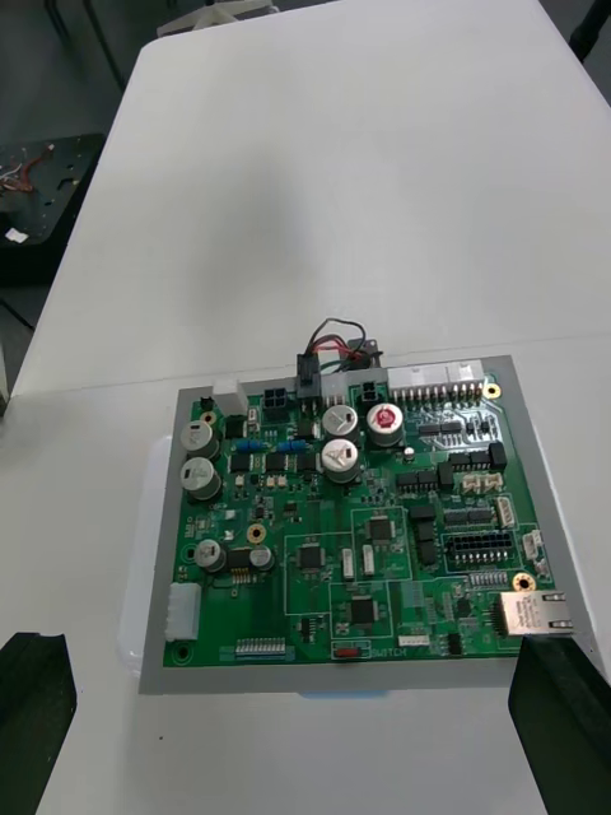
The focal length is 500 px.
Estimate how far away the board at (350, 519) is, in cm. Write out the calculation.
True span: about 17.2 cm
Endpoints: (178, 526), (535, 512)
Span in the image = sqrt((535 - 178)^2 + (526 - 512)^2) = 357 px
Depth = focal length * true span / span in the image = 500 * 17.2 / 357 = 24.1 cm
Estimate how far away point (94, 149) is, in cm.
193.3
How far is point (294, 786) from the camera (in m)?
0.303
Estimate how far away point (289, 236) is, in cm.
58.8
